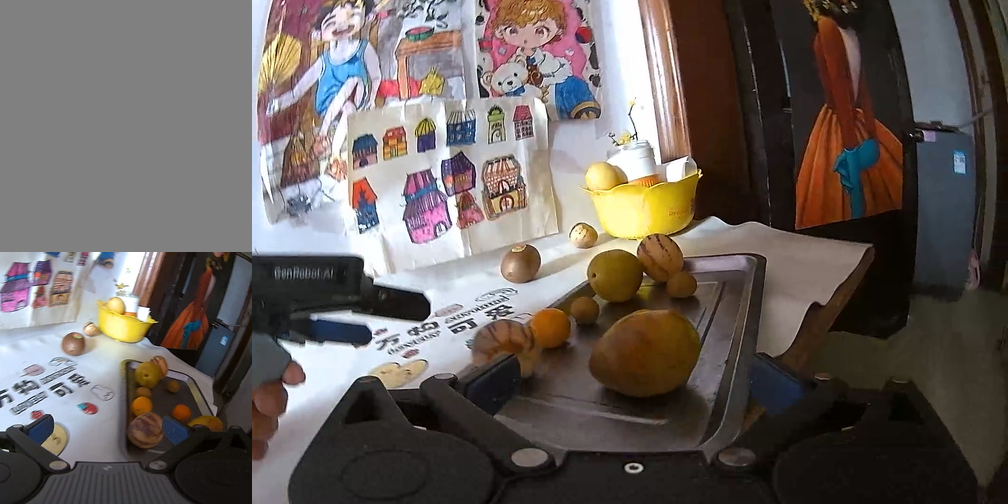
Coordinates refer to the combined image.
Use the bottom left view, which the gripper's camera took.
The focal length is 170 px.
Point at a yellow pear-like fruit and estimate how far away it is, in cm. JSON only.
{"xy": [147, 374], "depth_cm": 32.9}
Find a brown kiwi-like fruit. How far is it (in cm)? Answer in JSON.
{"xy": [73, 344], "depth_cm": 36.4}
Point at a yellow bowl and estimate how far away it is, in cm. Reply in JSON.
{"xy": [125, 325], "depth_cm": 50.5}
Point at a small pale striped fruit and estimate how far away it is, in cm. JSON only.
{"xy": [91, 328], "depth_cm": 51.1}
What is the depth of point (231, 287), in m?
1.644
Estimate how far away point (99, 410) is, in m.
0.262
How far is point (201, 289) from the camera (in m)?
0.893
